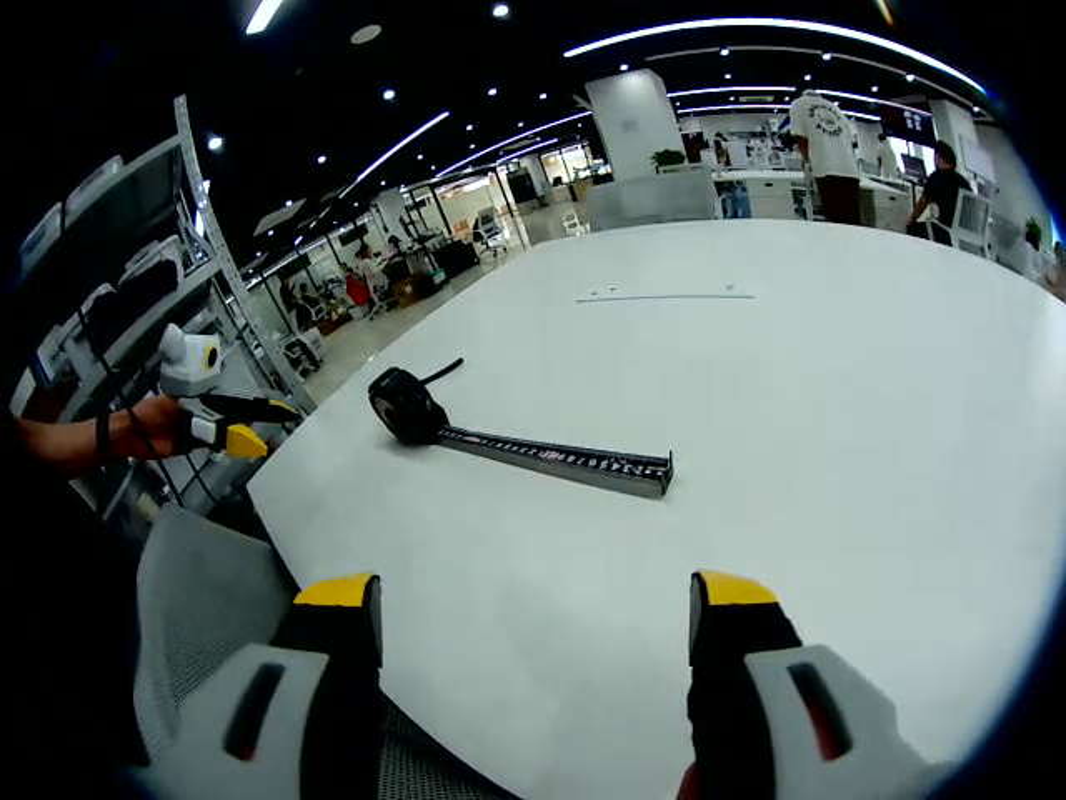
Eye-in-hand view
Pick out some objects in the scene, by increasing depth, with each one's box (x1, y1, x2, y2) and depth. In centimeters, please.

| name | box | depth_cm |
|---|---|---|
| black tape measure | [368, 368, 673, 497] | 36.7 |
| gray mesh chair | [588, 168, 720, 232] | 91.2 |
| white office chair | [281, 335, 321, 378] | 381.2 |
| white office chair | [365, 275, 396, 322] | 474.9 |
| white pillar | [373, 188, 410, 243] | 506.7 |
| white pillar | [520, 153, 551, 202] | 514.7 |
| white office chair | [471, 207, 508, 258] | 515.2 |

